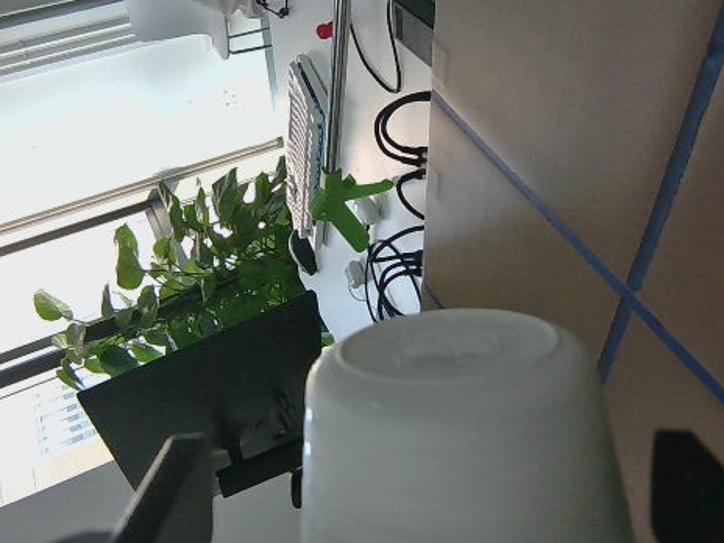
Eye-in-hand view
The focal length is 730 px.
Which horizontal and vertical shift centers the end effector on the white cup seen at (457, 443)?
right 0.003 metres and up 0.018 metres
